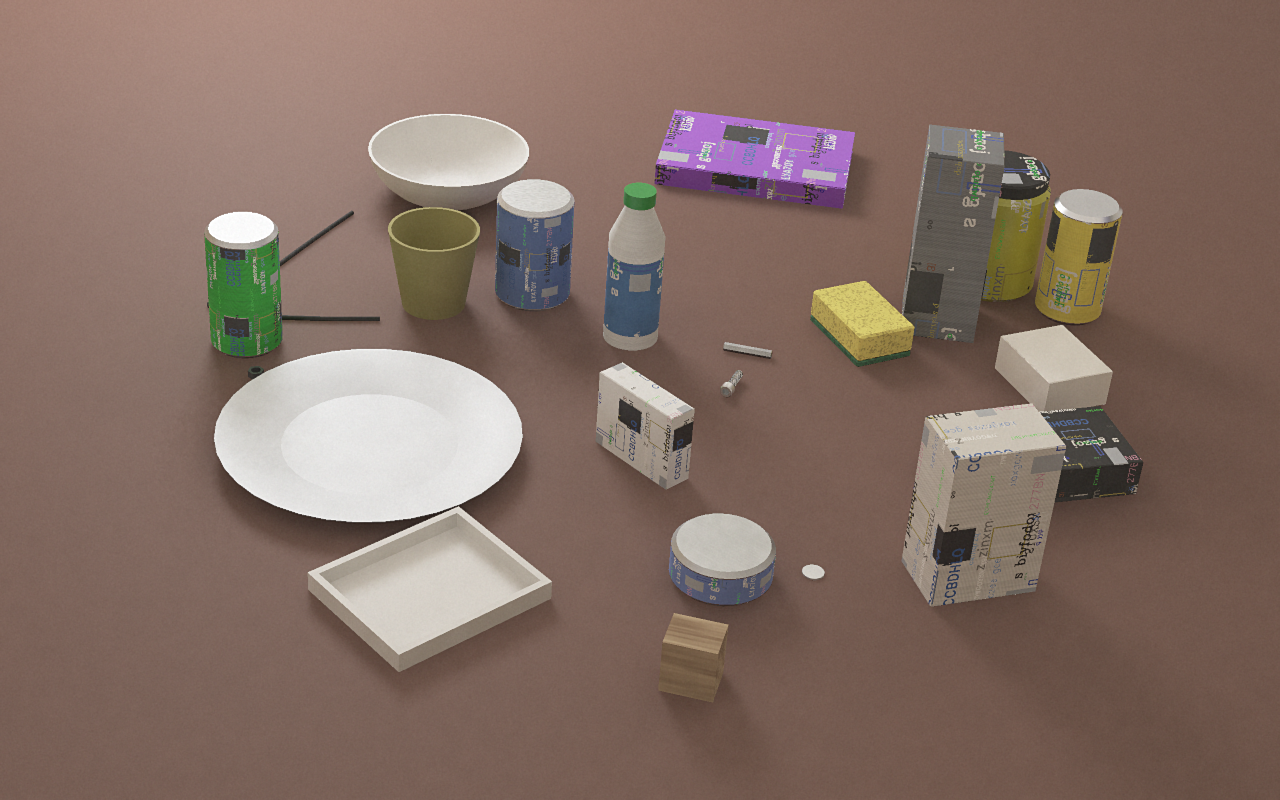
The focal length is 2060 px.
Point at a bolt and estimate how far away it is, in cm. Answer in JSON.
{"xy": [731, 384], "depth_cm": 189.8}
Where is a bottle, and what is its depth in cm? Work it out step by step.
Location: (634, 272)
Edge pixels: (629, 349), (641, 183)
Span in the image = √((641 - 629)² + (349 - 183)²) = 166 px
Real span ≈ 16.4 cm
Depth = focal length × real span / span in the image = 2060 × 16.4 / 166 = 203.5 cm
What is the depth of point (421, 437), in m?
1.810
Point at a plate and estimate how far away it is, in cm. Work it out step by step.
Location: (368, 435)
Edge pixels: (214, 435), (521, 435)
Span in the image = 521 - 214 = 307 px
Real span ≈ 26.4 cm
Depth = focal length × real span / span in the image = 2060 × 26.4 / 307 = 177.1 cm
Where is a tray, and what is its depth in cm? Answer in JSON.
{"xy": [429, 587], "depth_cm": 163.9}
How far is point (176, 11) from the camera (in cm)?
255.3
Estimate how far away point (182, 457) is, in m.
1.770
